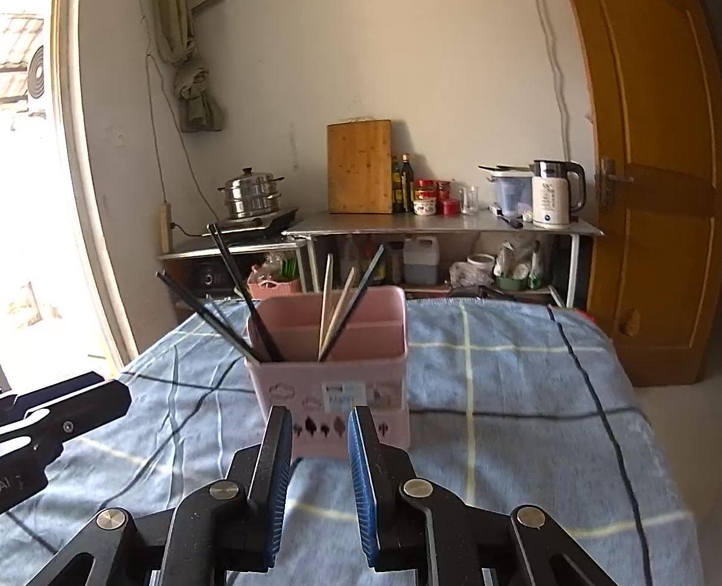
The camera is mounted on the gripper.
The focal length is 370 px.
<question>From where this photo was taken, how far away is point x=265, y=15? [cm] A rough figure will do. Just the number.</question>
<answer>149</answer>
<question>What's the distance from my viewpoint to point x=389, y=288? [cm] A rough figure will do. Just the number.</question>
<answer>38</answer>
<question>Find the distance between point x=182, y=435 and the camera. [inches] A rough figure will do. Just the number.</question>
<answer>15</answer>
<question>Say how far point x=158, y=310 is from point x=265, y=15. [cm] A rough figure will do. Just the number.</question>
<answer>161</answer>
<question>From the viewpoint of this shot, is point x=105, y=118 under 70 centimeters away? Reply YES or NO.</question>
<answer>NO</answer>
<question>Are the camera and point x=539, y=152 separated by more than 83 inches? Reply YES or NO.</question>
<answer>NO</answer>
